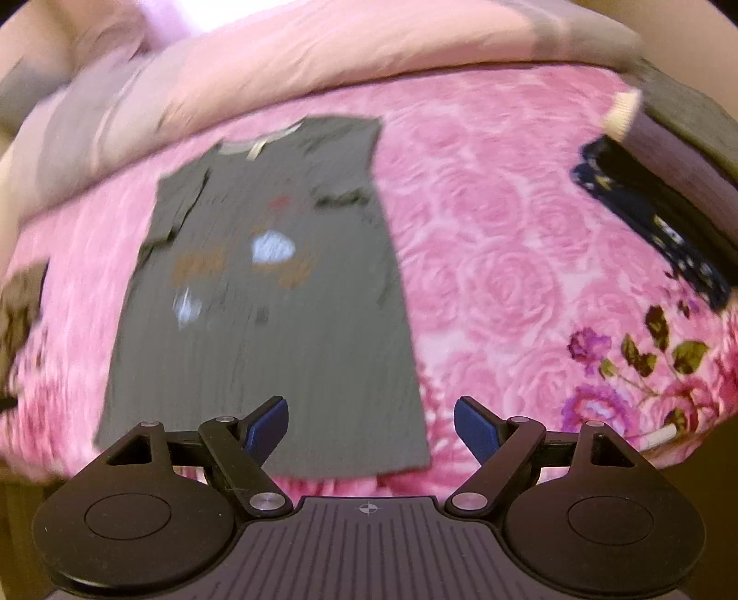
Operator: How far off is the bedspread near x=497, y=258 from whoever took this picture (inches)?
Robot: 16.1 in
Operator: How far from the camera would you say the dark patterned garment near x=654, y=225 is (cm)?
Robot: 34.3 cm
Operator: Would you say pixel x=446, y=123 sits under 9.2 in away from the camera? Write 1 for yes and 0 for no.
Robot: 0
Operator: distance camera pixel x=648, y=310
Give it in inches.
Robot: 13.4 in
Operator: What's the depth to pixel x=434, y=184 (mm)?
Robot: 473 mm
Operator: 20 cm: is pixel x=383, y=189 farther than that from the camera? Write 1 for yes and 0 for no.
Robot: 1
